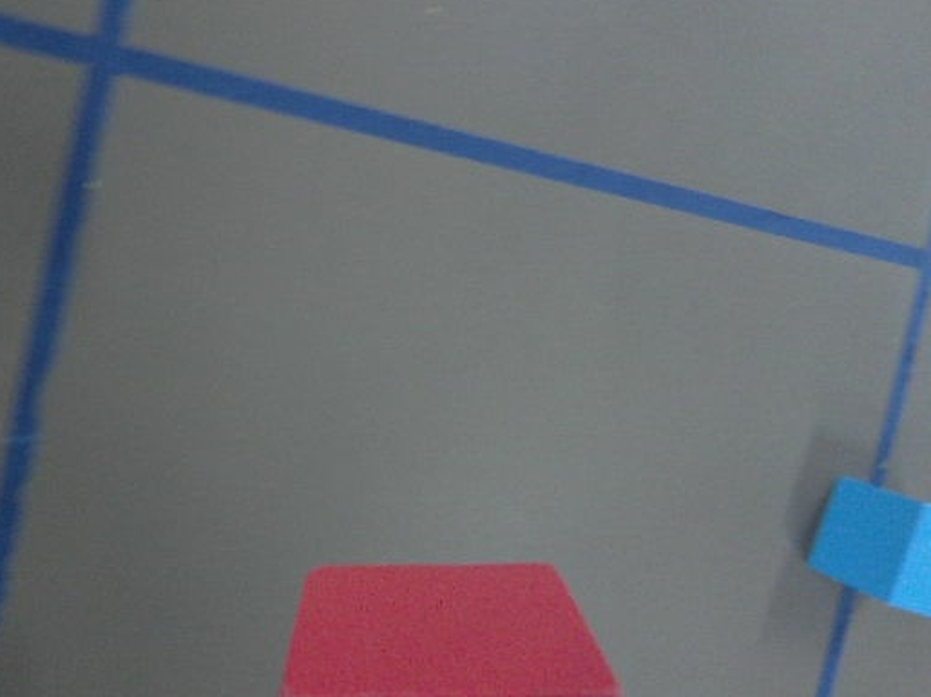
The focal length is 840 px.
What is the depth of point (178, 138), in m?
0.310
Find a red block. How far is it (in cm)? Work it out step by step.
Location: (422, 665)
Opposite edges: (287, 667), (607, 667)
Size in the image = 607 − 287 = 320 px
Actual size ≈ 4.9 cm
Distance = focal length × actual size / size in the image = 840 × 4.9 / 320 = 12.9 cm
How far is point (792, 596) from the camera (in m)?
0.401
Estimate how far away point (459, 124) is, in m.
0.339
